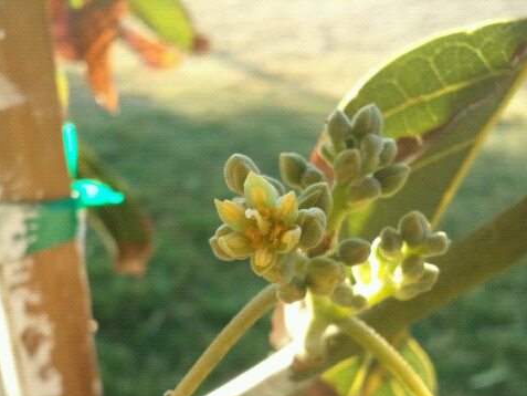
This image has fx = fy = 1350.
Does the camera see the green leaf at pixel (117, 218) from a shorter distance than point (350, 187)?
no

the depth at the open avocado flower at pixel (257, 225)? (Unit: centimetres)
16.7 centimetres

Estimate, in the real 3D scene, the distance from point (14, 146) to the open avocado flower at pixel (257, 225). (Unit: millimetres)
60 millimetres

